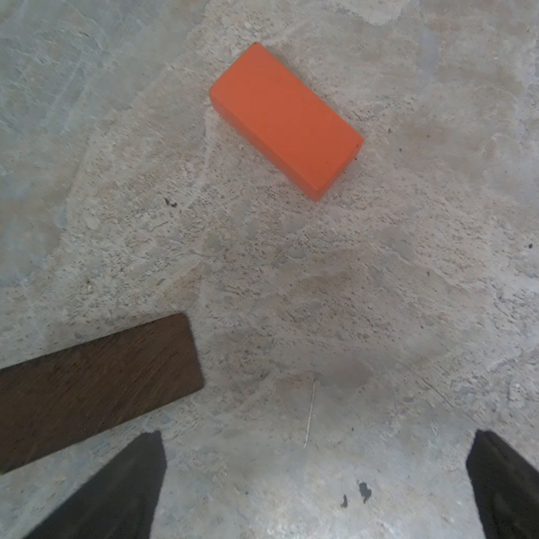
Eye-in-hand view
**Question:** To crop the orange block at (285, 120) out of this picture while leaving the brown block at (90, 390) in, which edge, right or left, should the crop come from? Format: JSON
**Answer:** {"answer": "right"}

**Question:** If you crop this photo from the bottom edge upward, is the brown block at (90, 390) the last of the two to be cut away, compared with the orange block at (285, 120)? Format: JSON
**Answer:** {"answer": "no"}

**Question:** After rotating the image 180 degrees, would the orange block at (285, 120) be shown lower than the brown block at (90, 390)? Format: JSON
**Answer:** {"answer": "yes"}

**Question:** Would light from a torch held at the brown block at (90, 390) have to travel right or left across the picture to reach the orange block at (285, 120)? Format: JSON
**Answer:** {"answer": "right"}

